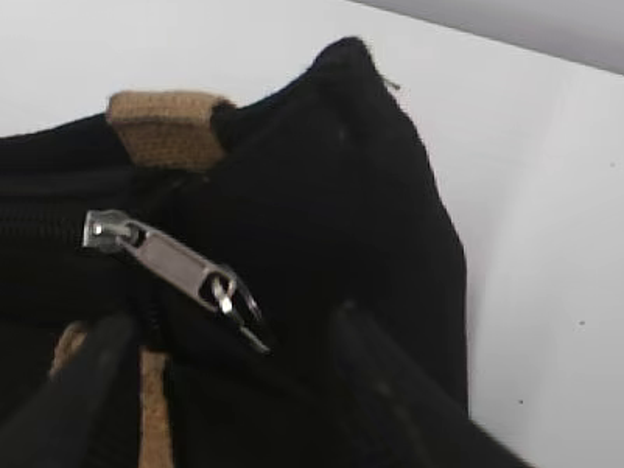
> Relative to where the hand is now, is the bag located at (123, 363) left or right? Tell me briefly.
Left, no doubt.
> In the tool frame, what's the up-or-down component of the offset to the bag located at (123, 363) from the tool axis? Tell me briefly.
I'd say 1.2 centimetres up.
